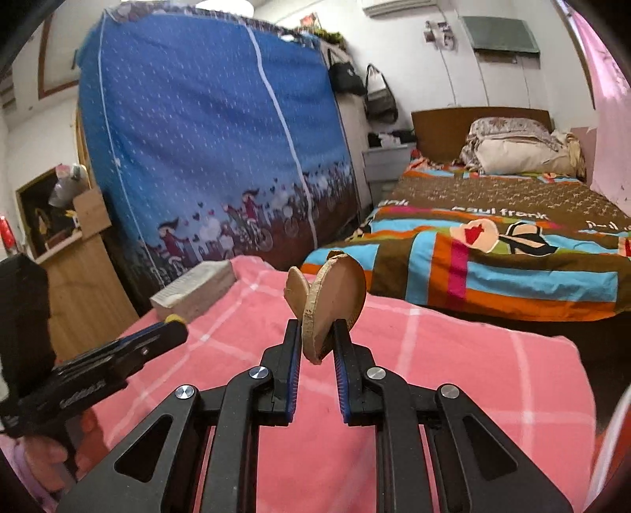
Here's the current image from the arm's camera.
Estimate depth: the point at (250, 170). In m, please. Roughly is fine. Roughly 0.90 meters.
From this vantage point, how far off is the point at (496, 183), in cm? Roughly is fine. Roughly 103 centimeters.
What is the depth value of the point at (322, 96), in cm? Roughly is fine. 133 centimeters from the camera.
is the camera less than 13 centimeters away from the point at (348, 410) yes
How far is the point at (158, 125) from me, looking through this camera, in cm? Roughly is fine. The depth is 58 centimeters.
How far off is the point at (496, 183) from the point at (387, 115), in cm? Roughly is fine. roughly 139 centimeters
